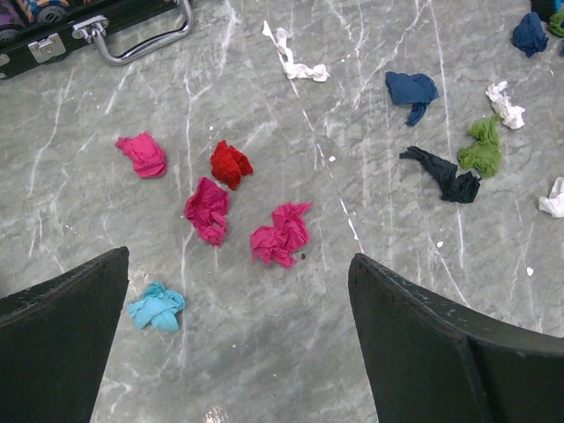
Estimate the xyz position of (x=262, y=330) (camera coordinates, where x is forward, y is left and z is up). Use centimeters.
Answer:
(34.3, 1.8, -10.8)

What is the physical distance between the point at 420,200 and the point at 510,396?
0.38 metres

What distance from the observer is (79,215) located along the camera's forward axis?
0.33 meters

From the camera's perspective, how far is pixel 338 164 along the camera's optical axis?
0.40m

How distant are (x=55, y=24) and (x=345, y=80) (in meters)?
0.29

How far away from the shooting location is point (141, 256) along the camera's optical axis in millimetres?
333

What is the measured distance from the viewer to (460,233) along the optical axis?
416 mm

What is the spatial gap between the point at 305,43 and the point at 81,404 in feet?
1.36

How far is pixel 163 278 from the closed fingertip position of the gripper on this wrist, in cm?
20.9

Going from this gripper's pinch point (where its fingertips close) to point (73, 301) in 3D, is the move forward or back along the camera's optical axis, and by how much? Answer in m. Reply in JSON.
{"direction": "back", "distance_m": 0.047}

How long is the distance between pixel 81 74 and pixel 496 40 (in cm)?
49.5

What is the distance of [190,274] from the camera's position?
0.34 m

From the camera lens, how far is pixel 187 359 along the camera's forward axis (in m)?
0.32

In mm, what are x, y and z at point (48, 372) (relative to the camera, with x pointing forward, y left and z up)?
(89, 58, -40)

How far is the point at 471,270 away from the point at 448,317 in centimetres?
36.1

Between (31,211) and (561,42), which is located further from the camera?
(561,42)

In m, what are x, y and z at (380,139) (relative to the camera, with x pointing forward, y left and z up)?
(0.422, -0.106, 0.078)

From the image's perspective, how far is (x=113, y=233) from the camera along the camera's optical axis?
332 millimetres

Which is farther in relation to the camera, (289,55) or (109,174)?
(289,55)

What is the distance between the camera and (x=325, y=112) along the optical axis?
1.360 ft

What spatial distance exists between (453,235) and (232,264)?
0.24 meters

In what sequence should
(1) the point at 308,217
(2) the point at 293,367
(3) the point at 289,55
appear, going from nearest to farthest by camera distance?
(2) the point at 293,367 < (1) the point at 308,217 < (3) the point at 289,55

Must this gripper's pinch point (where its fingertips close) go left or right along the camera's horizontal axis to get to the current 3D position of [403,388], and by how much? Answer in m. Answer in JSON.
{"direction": "right", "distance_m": 0.047}

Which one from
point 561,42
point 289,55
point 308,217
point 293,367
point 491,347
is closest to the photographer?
point 491,347

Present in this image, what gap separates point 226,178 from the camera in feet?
1.15

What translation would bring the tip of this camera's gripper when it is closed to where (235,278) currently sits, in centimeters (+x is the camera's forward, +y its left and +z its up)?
(20.1, 2.5, -4.4)

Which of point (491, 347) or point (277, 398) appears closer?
point (491, 347)
